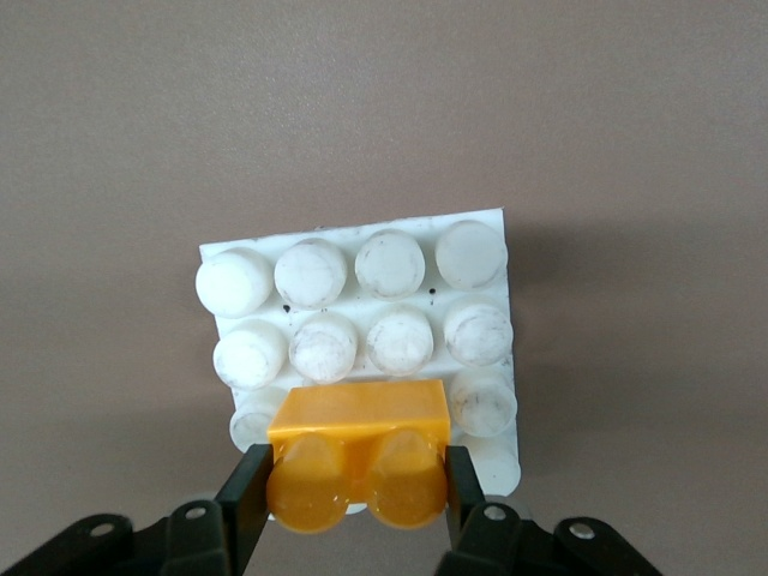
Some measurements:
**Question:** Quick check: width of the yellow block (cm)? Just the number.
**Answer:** 5.4

